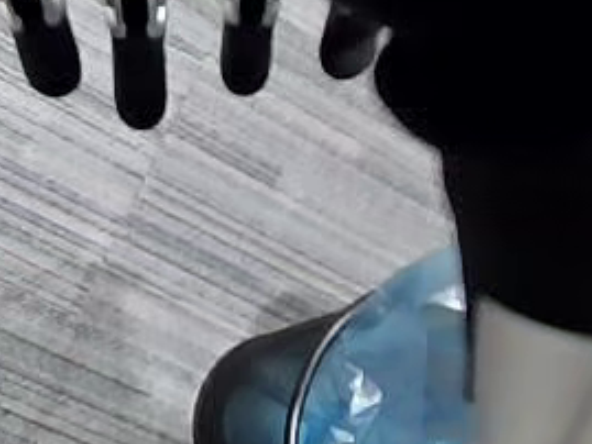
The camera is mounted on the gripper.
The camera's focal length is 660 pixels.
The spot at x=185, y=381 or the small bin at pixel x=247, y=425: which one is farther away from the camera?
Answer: The spot at x=185, y=381
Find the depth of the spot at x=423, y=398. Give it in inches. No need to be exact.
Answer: About 12 inches
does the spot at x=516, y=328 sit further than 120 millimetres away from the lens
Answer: No
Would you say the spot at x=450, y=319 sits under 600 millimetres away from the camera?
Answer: Yes
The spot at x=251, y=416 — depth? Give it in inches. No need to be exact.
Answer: About 19 inches
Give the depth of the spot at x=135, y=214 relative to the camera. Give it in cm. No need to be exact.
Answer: About 58 centimetres
